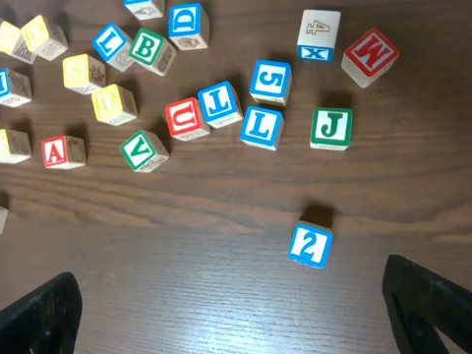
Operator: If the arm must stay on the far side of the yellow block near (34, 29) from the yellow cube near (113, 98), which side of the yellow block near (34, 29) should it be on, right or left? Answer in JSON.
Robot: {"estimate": "left"}
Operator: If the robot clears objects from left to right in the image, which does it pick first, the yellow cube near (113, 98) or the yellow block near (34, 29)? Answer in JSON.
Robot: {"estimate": "the yellow block"}
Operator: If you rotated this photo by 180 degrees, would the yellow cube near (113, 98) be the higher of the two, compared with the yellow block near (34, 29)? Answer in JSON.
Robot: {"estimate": "yes"}
